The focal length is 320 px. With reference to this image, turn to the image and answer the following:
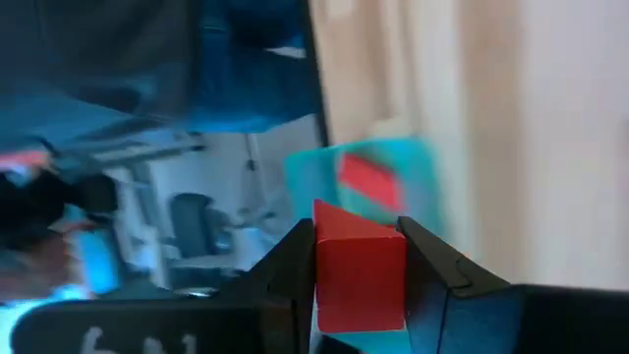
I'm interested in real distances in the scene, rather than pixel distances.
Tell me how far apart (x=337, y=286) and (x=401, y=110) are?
22.1 centimetres

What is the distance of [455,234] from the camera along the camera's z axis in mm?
267

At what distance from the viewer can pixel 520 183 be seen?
22.3 centimetres

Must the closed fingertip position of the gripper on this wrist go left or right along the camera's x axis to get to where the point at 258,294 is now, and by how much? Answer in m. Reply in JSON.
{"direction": "left", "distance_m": 0.021}

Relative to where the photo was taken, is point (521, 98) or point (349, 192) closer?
point (521, 98)

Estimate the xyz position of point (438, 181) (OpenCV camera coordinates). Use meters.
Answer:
(0.103, 0.000, 0.267)

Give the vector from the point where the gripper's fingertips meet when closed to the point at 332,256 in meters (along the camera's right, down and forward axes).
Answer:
(-0.006, 0.002, -0.023)

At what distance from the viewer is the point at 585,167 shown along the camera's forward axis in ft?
0.64

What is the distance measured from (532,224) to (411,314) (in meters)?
0.19

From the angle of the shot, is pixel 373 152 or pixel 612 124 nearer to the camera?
pixel 612 124

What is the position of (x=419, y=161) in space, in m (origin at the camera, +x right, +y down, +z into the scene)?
(0.089, -0.017, 0.275)

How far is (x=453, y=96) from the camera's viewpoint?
0.797ft

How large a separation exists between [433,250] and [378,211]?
0.24 metres

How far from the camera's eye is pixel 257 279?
0.07m

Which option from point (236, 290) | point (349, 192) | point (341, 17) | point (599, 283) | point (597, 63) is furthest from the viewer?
point (349, 192)

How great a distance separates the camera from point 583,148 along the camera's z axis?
19.4 centimetres

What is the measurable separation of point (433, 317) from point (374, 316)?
0.081 feet

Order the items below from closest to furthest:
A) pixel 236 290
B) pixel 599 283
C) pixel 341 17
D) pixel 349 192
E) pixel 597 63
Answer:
pixel 236 290
pixel 597 63
pixel 599 283
pixel 341 17
pixel 349 192

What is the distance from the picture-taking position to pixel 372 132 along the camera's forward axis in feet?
1.00

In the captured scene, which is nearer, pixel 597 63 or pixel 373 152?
pixel 597 63

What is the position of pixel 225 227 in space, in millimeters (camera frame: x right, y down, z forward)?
(-475, 244, 1662)

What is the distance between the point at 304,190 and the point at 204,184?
5.497 ft

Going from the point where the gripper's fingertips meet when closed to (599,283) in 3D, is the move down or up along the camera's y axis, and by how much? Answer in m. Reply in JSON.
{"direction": "down", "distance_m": 0.048}

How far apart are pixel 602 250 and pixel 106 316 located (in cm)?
26.2

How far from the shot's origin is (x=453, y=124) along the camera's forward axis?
248 millimetres

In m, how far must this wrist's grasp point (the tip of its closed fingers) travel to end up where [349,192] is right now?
0.23

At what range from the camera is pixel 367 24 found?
11.12 inches
